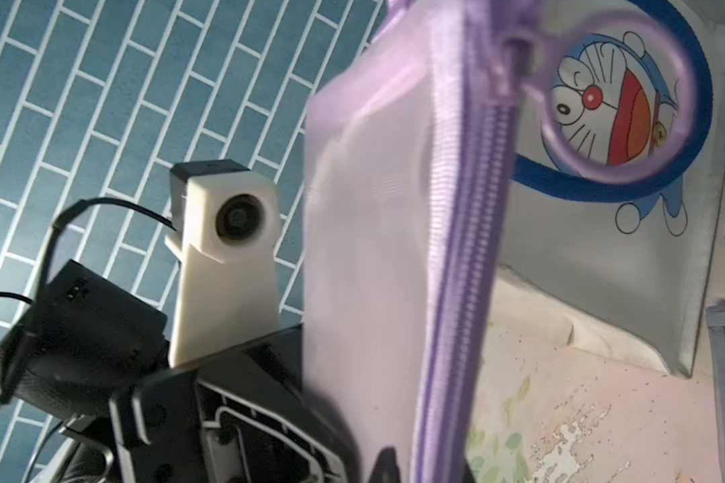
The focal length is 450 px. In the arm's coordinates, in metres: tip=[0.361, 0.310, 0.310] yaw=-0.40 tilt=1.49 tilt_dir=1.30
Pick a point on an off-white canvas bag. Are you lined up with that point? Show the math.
Off-white canvas bag: pixel (631, 232)
Where the gripper would land, going straight down: below the image
Gap right in the image ≈ -0.023 m
Gap up in the image ≈ 0.224 m
Image right, in the arm's axes = (cos(yaw), sin(yaw)) = (cos(-0.40), sin(-0.40)) = (0.921, -0.389)
Image up, in the arm's axes = (-sin(yaw), cos(yaw)) = (0.389, 0.921)
Move = gap right * image right + gap up * image up = -0.023 * (0.921, -0.389) + 0.224 * (0.389, 0.921) = (0.066, 0.215) m
Goal = tip + move = (0.361, 0.310) + (0.066, 0.215) = (0.427, 0.525) m
Distance to move = sqrt(0.066^2 + 0.215^2) = 0.225 m
Lined up (within 0.02 m)? 0.225 >= 0.02, so no
